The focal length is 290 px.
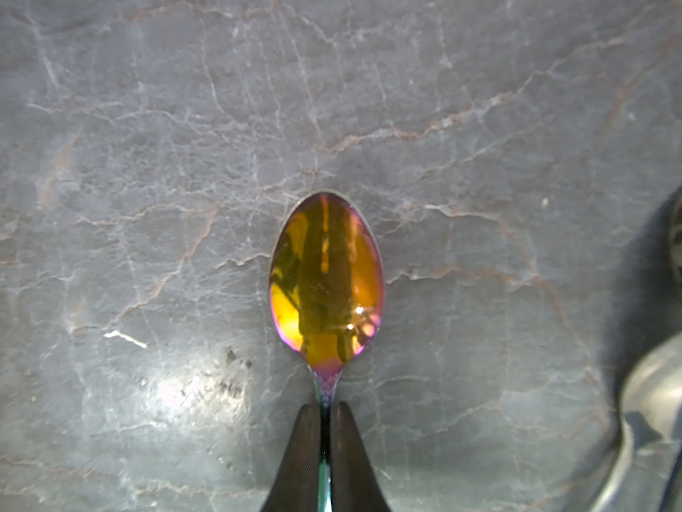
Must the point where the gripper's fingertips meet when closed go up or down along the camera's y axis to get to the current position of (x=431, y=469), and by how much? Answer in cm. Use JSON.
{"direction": "down", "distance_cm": 1.9}

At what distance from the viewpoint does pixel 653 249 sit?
100mm

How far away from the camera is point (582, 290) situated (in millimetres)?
99

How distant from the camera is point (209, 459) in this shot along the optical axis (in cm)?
9.7

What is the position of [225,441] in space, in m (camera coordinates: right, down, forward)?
(-0.040, 0.060, 0.097)

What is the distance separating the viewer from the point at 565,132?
9.5cm

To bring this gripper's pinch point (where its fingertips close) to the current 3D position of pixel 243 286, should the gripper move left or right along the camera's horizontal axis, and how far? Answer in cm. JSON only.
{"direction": "left", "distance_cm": 2.7}

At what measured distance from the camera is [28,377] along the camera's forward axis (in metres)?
0.091

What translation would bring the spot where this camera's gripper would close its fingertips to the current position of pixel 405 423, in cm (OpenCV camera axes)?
(2.7, 0.3, 0.4)

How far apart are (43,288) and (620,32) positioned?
200 mm

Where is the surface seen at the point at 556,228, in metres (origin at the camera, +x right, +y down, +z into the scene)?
(0.069, -0.008, 0.097)

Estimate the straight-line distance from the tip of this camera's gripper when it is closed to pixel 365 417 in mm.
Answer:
14

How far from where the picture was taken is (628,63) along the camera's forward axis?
0.094m

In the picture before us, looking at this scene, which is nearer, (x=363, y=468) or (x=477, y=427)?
(x=363, y=468)

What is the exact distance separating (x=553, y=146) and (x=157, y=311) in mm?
138

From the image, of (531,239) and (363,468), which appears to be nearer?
(363,468)

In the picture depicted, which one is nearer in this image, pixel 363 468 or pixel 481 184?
pixel 363 468

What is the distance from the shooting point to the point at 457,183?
9.4 centimetres

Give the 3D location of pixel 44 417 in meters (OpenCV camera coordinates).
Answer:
(-0.103, 0.052, 0.093)

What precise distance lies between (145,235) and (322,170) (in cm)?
6.1

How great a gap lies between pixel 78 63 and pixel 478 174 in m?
0.131

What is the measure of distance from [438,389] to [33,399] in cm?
13.9

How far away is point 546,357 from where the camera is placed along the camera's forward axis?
0.100m

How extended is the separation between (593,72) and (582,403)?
100 millimetres

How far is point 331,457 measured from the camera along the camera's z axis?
72 mm
